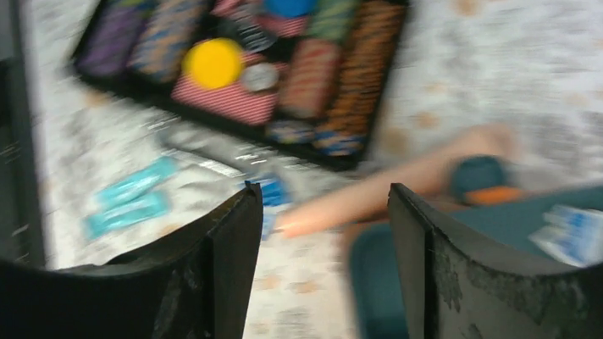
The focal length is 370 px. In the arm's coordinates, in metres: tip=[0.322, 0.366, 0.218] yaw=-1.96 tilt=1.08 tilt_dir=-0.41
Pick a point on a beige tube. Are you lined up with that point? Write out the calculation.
Beige tube: at (351, 203)
Where the gripper would land if lowered vertically: (320, 208)
Error right in the picture: about 0.029 m
Error up in the picture: about 0.004 m
Picture right, in the arm's axes = (cos(yaw), sin(yaw)) = (cos(-1.96), sin(-1.96)) = (-0.379, -0.925)
Picture up, in the arm's axes = (-sin(yaw), cos(yaw)) = (0.925, -0.379)
Move = error right * picture right + error up * picture up = 0.029 * (-0.379, -0.925) + 0.004 * (0.925, -0.379) = (-0.007, -0.028) m
Target = tip + move = (0.322, 0.366) + (-0.007, -0.028) = (0.315, 0.338) m
Length of the move = sqrt((-0.007)^2 + (-0.028)^2) = 0.029 m
Lined up (within 0.02 m)? 0.029 >= 0.02, so no
